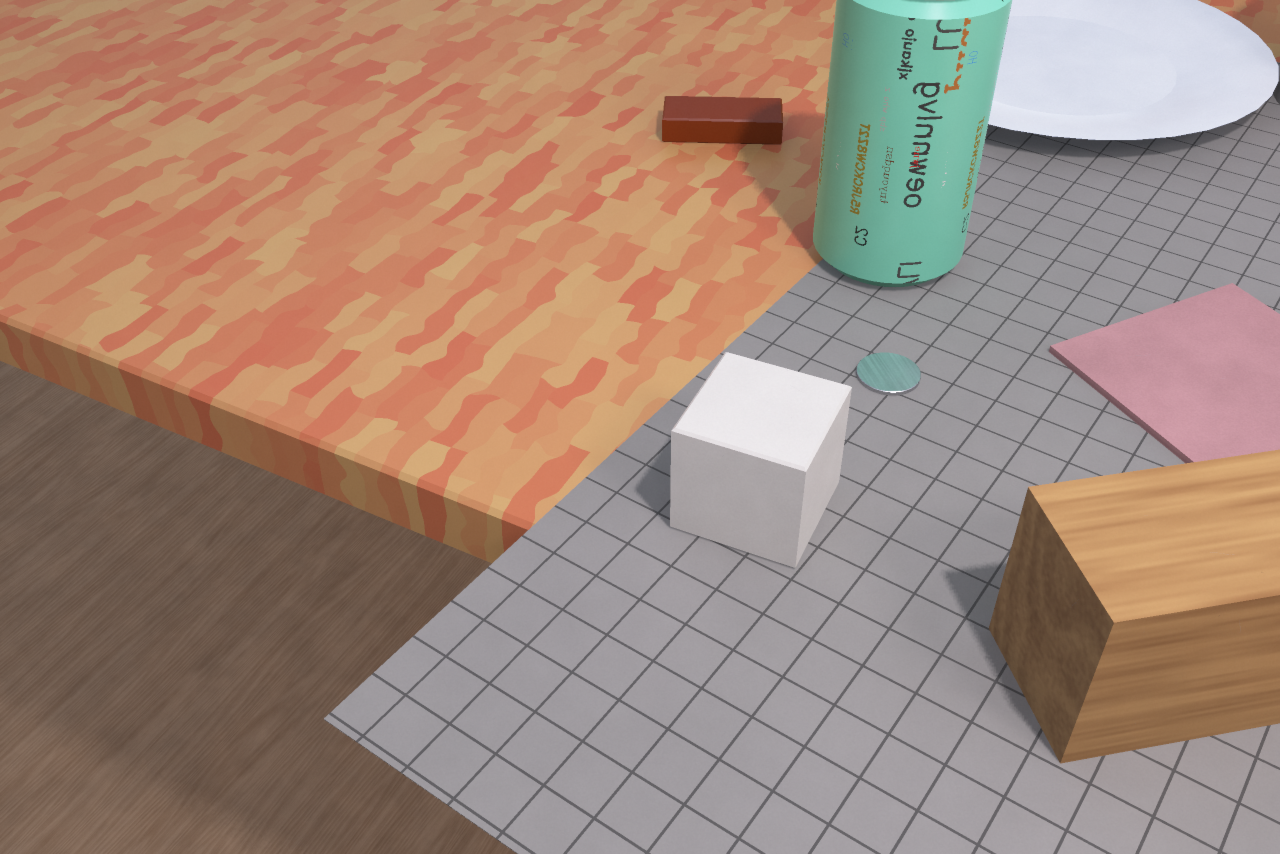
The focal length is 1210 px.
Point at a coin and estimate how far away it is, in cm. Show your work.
Position in the image: (888, 374)
Edge pixels: (856, 369), (920, 378)
Size in pixels = √((920 − 856)² + (378 − 369)²) = 65 px
Real size ≈ 2.5 cm
Distance = focal length × real size ÷ size in pixels = 1210 × 2.5 ÷ 65 = 46.5 cm
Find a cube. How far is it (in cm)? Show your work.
Position in the image: (758, 457)
Edge pixels: (730, 546), (779, 367)
Size in pixels = √((779 − 730)² + (546 − 367)²) = 186 px
Real size ≈ 6.1 cm
Distance = focal length × real size ÷ size in pixels = 1210 × 6.1 ÷ 186 = 39.7 cm
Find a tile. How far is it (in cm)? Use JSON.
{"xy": [1191, 373], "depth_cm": 46.7}
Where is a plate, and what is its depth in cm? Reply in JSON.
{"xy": [1127, 69], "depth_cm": 66.7}
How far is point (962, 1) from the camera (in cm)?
43.6
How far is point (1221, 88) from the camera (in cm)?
63.2
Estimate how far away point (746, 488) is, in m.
0.383
